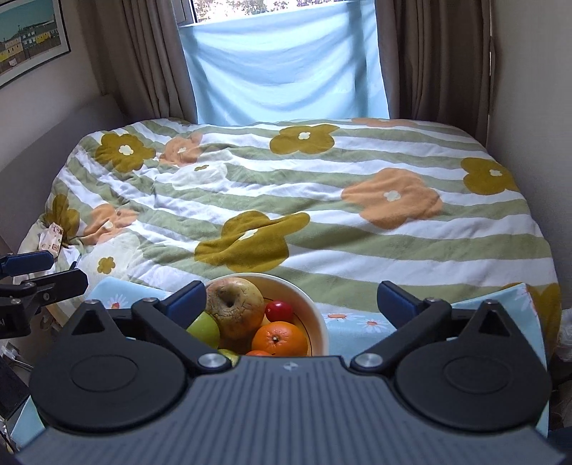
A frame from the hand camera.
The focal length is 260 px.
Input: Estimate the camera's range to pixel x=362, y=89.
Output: Looks like 1.28 m.
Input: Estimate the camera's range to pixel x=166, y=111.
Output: Looks like 1.40 m.
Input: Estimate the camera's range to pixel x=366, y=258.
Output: Looks like 0.57 m.
